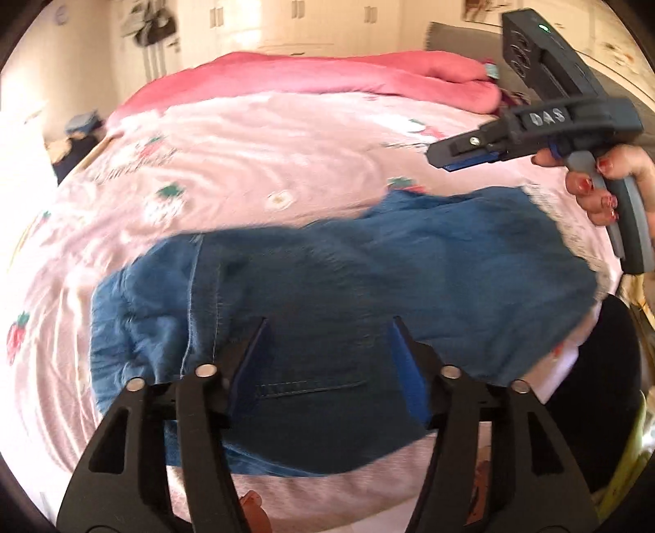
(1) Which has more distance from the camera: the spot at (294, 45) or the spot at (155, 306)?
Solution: spot at (294, 45)
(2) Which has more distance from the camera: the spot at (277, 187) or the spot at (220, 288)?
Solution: spot at (277, 187)
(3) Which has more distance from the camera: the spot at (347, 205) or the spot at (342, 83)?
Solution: spot at (342, 83)
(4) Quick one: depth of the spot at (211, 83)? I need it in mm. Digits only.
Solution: 553
